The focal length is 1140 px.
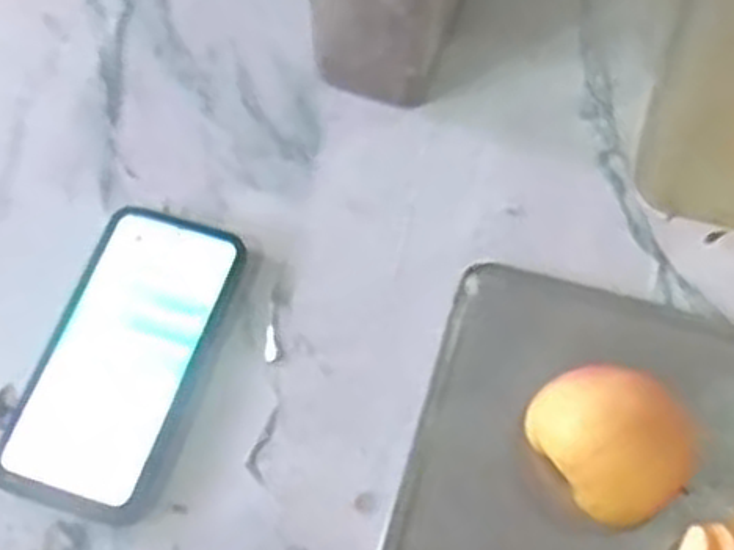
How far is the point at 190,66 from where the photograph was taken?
71.2 centimetres

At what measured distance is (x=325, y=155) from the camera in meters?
0.69

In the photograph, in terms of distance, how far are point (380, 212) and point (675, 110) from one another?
17.7 centimetres

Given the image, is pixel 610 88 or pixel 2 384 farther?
pixel 610 88

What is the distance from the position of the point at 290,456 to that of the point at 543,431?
13.0 centimetres

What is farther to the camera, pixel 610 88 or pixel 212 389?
pixel 610 88

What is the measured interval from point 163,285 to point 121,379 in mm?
58

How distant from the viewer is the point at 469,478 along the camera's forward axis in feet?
1.90

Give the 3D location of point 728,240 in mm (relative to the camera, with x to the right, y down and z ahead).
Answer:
(206, -20, 647)

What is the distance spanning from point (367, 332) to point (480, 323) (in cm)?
6.2

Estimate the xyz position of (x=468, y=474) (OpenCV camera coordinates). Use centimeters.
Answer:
(5.2, 10.1, 58.1)

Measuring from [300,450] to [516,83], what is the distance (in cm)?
26.8

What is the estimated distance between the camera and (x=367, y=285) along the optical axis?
63.9 centimetres

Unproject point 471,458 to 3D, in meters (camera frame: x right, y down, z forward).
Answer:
(0.054, 0.094, 0.585)

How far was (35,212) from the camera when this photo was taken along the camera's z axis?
66.4 centimetres

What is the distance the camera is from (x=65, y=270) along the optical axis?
64.1 centimetres

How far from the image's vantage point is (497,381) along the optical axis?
60.5 centimetres

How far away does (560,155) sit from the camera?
0.68 m

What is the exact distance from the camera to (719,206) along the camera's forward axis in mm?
664

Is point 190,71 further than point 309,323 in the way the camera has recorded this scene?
Yes

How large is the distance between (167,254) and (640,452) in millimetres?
277
